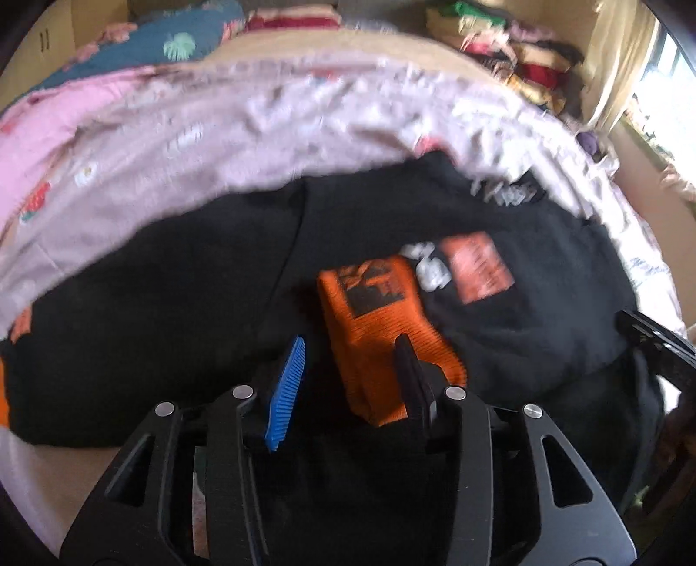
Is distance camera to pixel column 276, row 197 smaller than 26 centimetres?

Yes.

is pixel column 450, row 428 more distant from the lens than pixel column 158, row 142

No.

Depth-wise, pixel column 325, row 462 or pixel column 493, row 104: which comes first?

Pixel column 325, row 462.

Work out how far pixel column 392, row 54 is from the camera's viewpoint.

62.2 centimetres.

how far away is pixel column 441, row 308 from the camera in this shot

14.8 centimetres.

